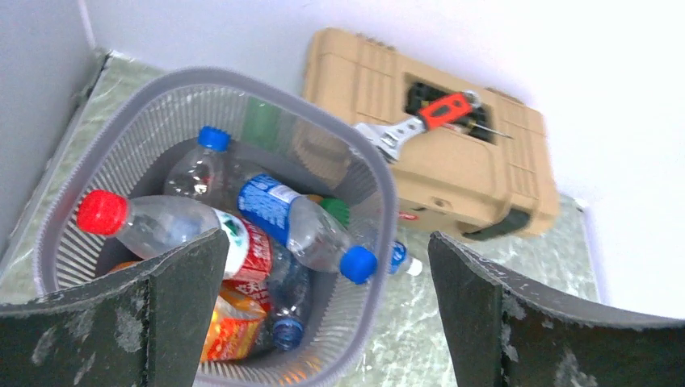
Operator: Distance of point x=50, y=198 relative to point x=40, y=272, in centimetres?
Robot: 34.5
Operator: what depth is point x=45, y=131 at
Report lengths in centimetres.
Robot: 49.6
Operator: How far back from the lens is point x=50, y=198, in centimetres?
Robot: 48.5
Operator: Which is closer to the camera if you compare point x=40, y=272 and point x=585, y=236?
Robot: point x=40, y=272
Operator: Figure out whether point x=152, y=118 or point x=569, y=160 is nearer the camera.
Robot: point x=152, y=118
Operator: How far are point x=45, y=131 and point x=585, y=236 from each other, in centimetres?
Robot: 113.3
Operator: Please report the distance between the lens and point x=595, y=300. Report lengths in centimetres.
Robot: 81.1
